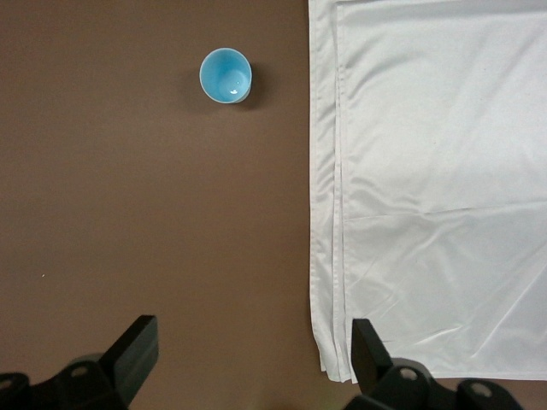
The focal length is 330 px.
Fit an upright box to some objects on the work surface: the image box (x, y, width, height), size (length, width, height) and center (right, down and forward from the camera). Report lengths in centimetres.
blue cup: [199, 48, 53, 55]; [7.7, 6.8, 6.6]; [-7.3, -20.2, 52.7] cm

